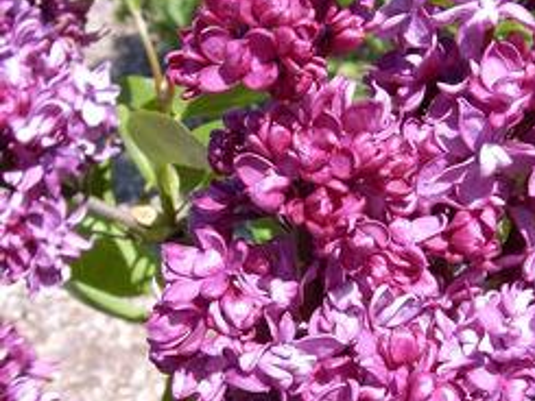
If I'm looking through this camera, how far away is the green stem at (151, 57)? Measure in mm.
Approximately 488 mm.

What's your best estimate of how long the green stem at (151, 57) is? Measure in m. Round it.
Approximately 0.03 m.

